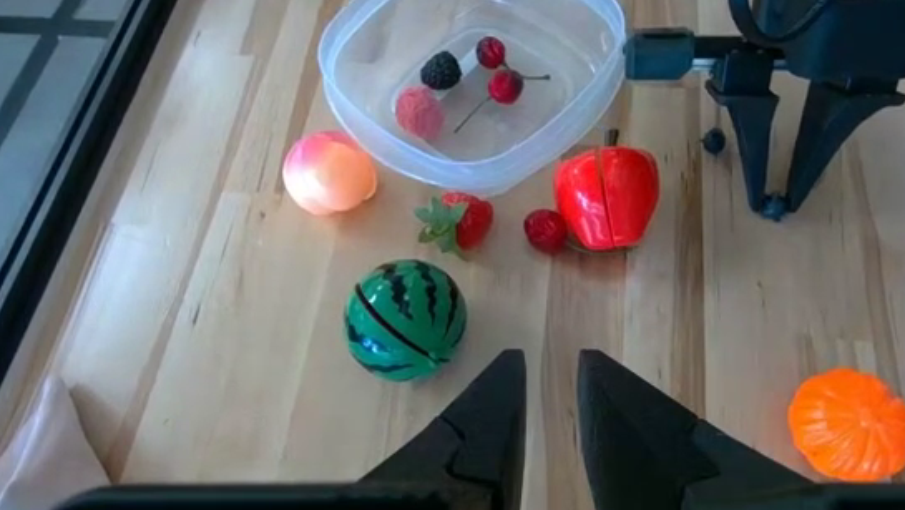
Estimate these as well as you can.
Taking image rows numbered from the top, is the row of the striped green ball minus the row of the strawberry located at column 459, row 215 positive or negative? Return JSON. Answer: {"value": "positive"}
Suppose the image is mirrored top-to-bottom; is the striped green ball then positioned higher in it than the strawberry located at column 459, row 215? Return JSON. Answer: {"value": "yes"}
